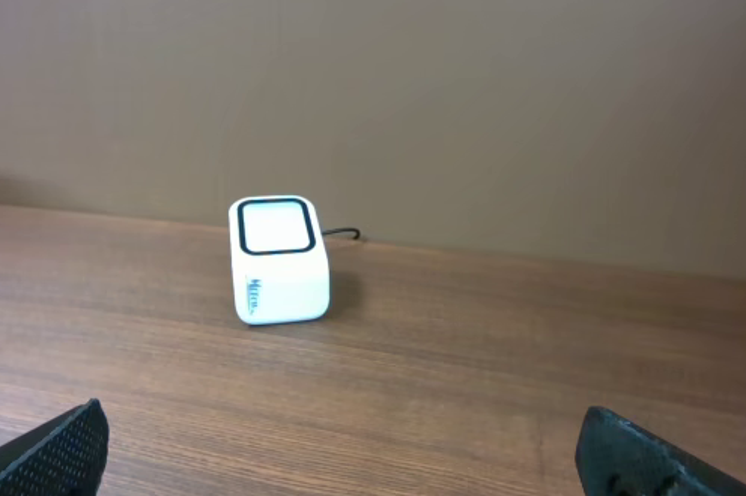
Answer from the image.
(1) The white barcode scanner, left or right of the fingertips, and how much, in cm? Reply in plain English.
Solution: Approximately 6.3 centimeters to the left.
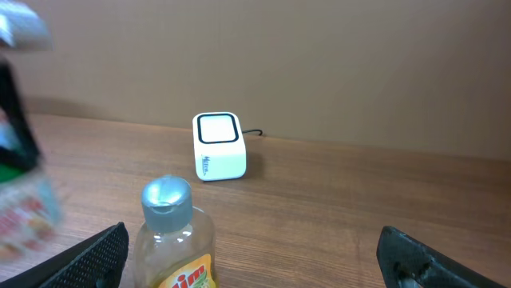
(2) The white barcode scanner, left or right of the fingertips, and how much, in cm? Reply in plain English.
Solution: Approximately 6.3 centimeters to the left.
